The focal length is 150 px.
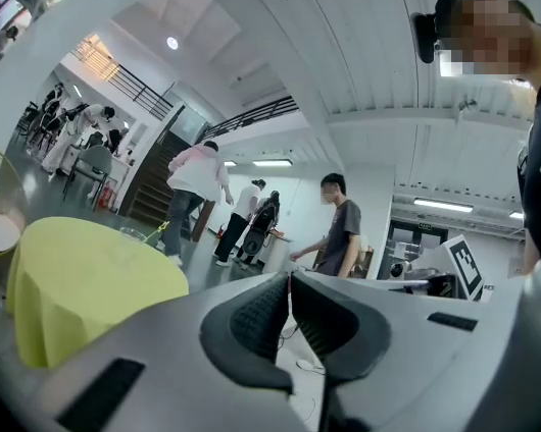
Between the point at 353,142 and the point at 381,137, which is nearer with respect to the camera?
the point at 381,137

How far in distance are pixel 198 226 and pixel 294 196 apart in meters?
2.098

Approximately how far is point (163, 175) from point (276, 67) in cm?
344.2

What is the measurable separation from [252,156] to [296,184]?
168.9 cm

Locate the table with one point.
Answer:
[85,280]

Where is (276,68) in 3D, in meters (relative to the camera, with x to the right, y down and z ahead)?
(0.018, -1.590, 1.232)

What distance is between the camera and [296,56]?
114.3 centimetres

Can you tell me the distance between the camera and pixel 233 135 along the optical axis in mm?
3518

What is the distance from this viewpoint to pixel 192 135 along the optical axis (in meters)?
6.583

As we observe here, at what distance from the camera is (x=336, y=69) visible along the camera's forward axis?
114.2 cm

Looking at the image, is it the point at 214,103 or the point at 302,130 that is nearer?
the point at 302,130

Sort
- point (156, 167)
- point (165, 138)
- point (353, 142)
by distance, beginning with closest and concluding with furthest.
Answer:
1. point (353, 142)
2. point (156, 167)
3. point (165, 138)

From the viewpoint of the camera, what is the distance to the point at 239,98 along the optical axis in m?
5.939

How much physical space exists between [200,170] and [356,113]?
2.062 metres

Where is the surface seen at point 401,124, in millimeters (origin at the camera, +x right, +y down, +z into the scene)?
(1698, -1167, 1365)

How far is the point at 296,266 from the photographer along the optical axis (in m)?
2.866

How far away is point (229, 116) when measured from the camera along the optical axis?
20.498 feet

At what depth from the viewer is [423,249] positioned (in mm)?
3217
